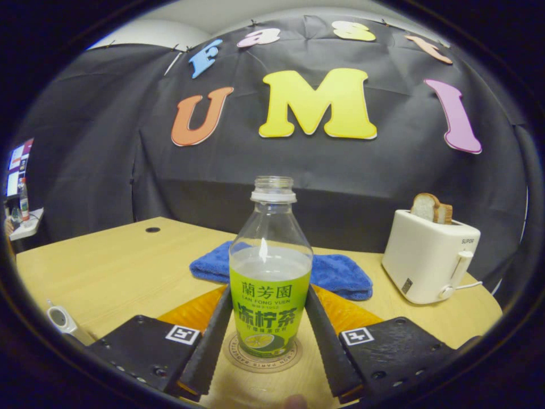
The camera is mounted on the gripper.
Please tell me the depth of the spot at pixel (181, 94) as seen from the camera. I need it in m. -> 0.705 meters
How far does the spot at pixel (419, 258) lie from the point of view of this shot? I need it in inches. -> 8.9 inches
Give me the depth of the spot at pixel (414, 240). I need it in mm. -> 261 millimeters
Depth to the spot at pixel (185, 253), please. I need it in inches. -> 16.9 inches
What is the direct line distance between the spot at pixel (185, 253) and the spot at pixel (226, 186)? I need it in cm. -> 28.9 centimeters
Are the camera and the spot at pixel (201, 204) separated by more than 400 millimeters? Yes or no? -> yes
